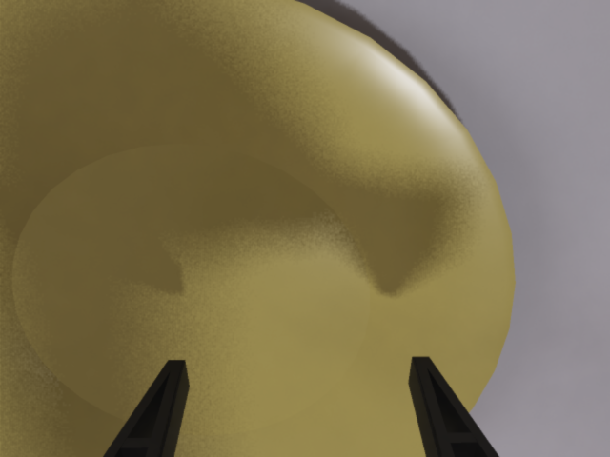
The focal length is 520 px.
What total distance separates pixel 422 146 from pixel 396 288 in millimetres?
54

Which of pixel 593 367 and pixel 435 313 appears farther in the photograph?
pixel 593 367

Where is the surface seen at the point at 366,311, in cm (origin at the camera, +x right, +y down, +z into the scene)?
(2.2, 3.0, 19.0)

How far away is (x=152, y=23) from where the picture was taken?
134 millimetres

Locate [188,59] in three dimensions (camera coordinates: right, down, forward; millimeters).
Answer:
(-31, -45, 140)

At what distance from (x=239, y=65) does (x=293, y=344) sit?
105 mm

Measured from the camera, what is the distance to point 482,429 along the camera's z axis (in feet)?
0.743

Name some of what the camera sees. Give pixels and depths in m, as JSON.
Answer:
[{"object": "plate", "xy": [233, 230], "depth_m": 0.173}]

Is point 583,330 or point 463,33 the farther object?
point 583,330

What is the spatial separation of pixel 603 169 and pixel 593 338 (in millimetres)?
72

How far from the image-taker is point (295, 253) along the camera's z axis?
0.584 feet

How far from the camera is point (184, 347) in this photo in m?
0.195

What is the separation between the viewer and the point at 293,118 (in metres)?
0.150

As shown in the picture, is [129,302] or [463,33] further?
[129,302]

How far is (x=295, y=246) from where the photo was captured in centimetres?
17.7

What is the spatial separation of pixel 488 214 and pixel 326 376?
9.0 cm

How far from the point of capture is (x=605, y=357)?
209 millimetres

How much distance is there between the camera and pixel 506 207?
0.177 m
